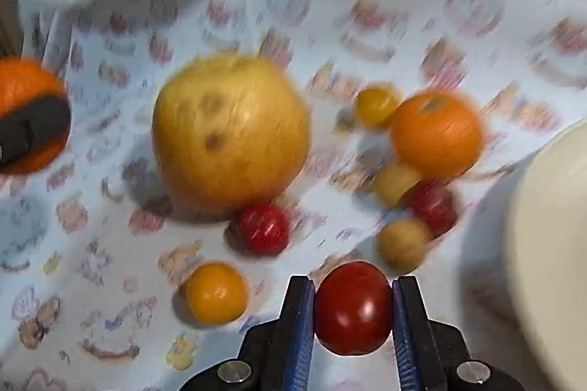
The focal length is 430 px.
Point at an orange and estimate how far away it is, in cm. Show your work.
Location: (436, 129)
Edge pixels: (391, 129), (482, 140)
Apparent size = √((482 - 391)² + (140 - 129)²) = 92 px
Physical size ≈ 4.7 cm
Distance from the camera = focal length · physical size / apparent size = 430 · 4.7 / 92 = 22.0 cm
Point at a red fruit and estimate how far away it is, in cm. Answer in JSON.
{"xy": [354, 298], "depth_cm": 11.1}
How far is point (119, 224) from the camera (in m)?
0.24
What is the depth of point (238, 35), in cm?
33.1
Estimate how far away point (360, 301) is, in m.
0.11
